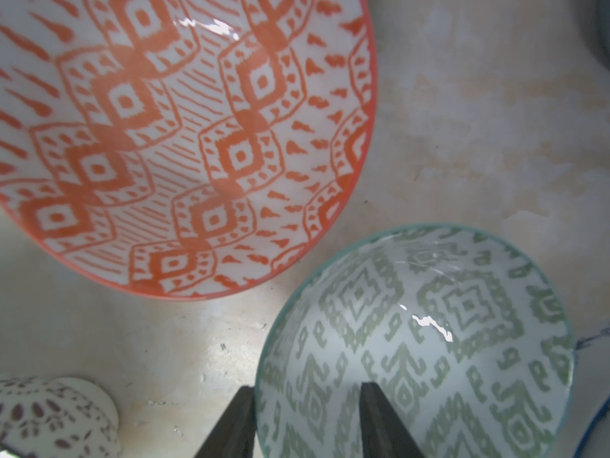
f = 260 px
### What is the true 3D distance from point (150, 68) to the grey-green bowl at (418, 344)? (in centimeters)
About 17.2 cm.

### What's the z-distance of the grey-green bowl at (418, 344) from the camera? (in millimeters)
About 123 mm.

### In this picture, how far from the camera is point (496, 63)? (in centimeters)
About 13.1 cm.

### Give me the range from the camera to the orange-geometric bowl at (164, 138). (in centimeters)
About 12.1 cm.

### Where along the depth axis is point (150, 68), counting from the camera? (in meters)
About 0.117 m.

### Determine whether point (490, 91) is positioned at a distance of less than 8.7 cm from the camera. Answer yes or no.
No.

